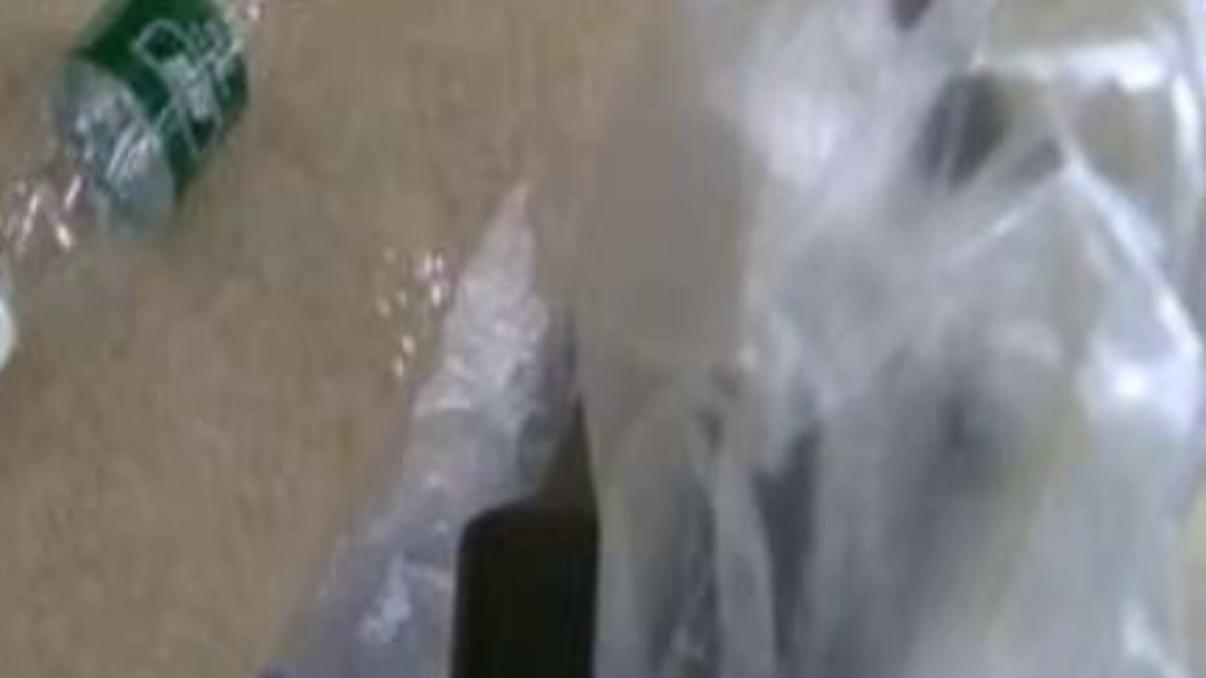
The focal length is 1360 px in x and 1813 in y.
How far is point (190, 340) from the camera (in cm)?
52.4
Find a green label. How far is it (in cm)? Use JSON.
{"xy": [162, 37], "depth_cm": 52.9}
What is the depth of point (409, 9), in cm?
61.4
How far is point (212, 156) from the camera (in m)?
0.547
